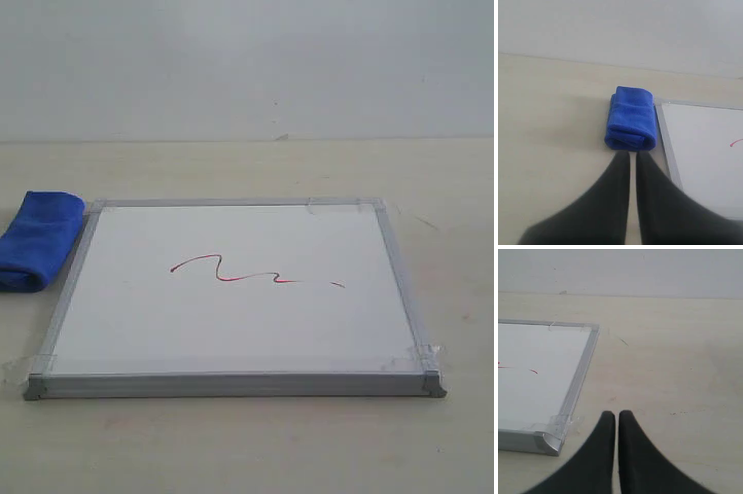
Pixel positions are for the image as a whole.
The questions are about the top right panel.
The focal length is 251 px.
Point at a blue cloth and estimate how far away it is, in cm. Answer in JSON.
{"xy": [631, 124], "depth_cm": 39.5}
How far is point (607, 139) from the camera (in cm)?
39.9
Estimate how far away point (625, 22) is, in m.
0.596
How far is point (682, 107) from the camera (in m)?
0.543
